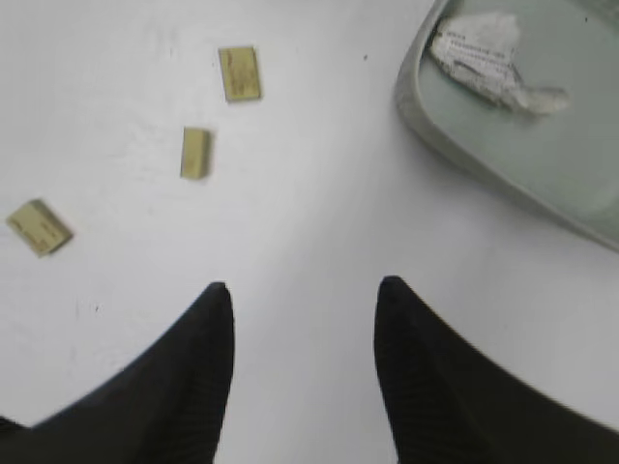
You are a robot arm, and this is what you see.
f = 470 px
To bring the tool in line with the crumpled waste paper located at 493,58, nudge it right.
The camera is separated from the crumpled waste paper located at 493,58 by 11 in.
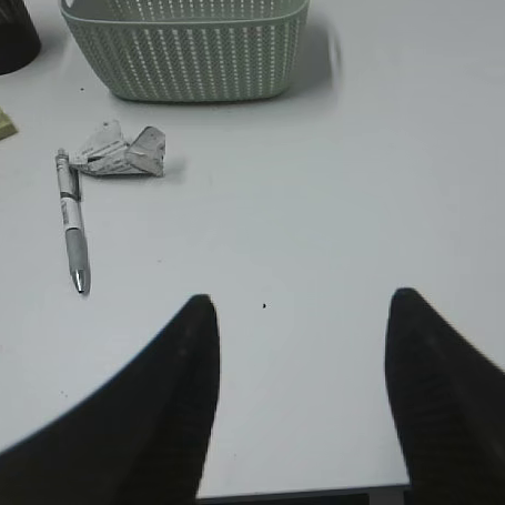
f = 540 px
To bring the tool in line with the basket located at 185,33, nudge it left.
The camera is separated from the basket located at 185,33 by 17 in.
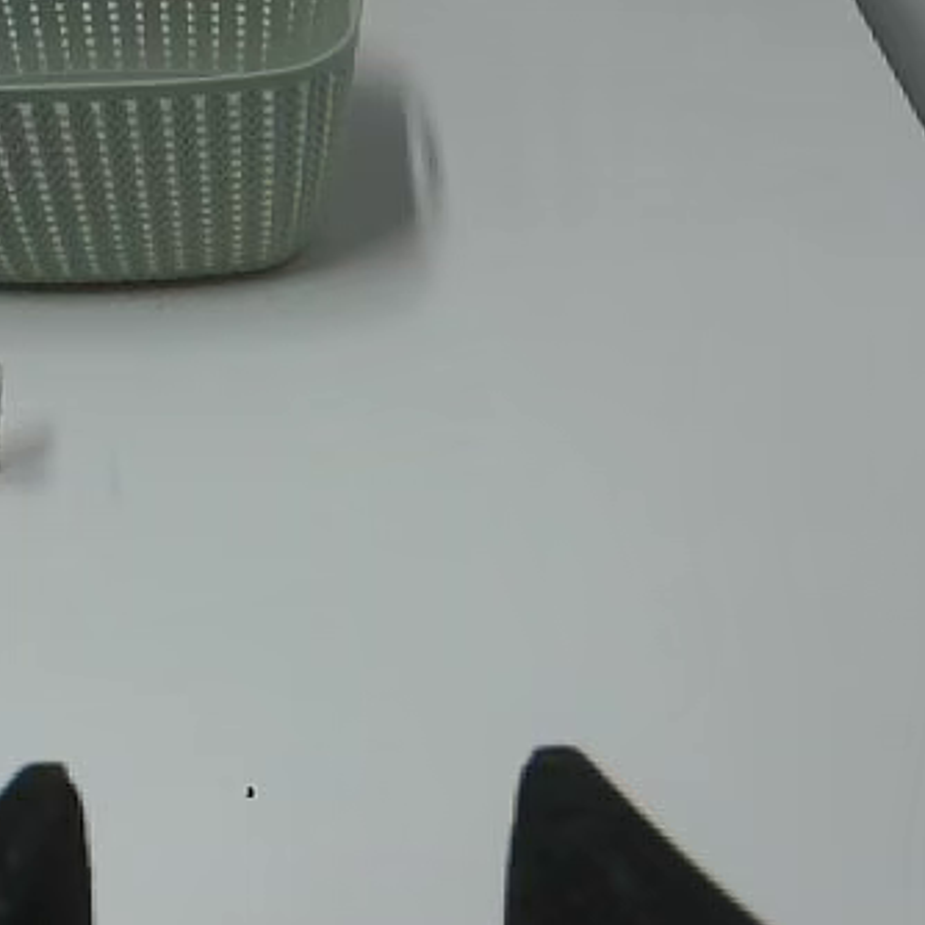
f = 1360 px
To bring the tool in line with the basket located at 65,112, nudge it left.
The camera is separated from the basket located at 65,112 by 17 in.
